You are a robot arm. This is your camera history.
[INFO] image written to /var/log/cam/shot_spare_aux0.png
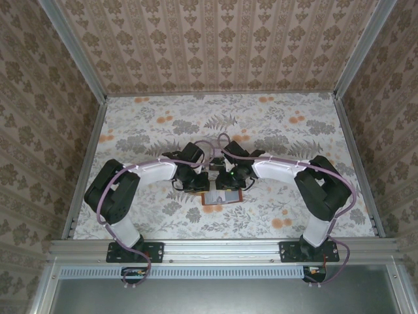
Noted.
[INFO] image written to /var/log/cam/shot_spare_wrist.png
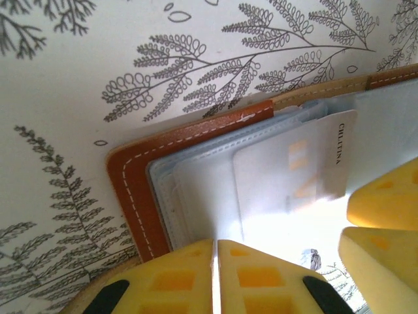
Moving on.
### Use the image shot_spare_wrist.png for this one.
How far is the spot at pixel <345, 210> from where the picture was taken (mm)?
122 mm

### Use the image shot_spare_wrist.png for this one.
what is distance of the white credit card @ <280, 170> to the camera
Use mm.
94 mm

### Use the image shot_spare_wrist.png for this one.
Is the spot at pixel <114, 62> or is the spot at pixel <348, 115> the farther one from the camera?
the spot at pixel <348, 115>

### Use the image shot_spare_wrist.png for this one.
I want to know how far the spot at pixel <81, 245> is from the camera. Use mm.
78 mm

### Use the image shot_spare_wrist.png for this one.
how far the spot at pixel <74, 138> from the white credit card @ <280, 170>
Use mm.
68 mm

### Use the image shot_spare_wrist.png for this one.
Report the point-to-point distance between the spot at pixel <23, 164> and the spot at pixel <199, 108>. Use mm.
49 mm

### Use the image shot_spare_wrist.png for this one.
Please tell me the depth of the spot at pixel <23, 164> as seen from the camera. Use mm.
62 mm

